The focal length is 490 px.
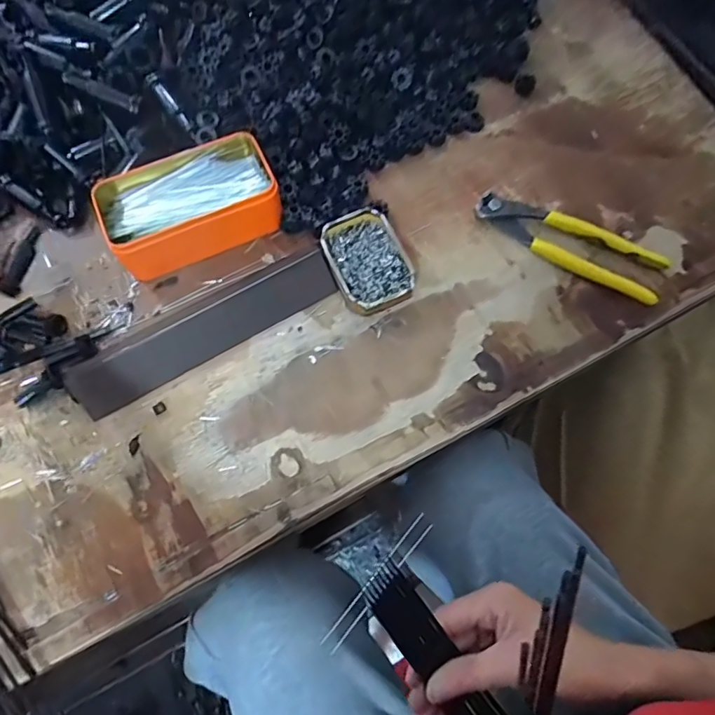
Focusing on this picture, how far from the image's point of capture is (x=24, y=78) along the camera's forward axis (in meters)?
0.419

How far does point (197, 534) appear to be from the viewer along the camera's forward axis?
353mm

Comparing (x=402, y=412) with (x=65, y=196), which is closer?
(x=402, y=412)

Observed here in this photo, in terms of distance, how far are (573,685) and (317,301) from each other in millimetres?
324

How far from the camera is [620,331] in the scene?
399 millimetres

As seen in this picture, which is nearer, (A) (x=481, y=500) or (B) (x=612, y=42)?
(A) (x=481, y=500)

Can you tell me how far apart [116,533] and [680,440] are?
727mm

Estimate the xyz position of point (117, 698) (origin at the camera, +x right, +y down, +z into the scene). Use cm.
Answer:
(-45.2, 64.3, 92.8)

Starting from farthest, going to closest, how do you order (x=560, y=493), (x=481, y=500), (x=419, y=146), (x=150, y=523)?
(x=560, y=493)
(x=419, y=146)
(x=481, y=500)
(x=150, y=523)

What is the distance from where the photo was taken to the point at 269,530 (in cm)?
35.3

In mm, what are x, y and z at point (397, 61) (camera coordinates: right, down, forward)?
(37, -274, 455)

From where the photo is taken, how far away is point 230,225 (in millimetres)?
415

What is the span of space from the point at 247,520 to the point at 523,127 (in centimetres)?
42.3

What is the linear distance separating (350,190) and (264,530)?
290 millimetres

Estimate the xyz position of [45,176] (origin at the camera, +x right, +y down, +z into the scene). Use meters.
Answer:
(-0.279, -0.162, 0.440)

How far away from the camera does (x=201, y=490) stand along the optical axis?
0.363 metres

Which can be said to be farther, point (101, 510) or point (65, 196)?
point (65, 196)

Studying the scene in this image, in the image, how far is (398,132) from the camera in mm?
451

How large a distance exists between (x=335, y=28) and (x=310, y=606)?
19.93 inches

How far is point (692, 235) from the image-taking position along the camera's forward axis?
425 mm

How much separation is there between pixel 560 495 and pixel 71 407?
0.694m

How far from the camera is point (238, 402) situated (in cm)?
38.8

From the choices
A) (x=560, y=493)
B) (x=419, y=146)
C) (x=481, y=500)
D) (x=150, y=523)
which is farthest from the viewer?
(x=560, y=493)
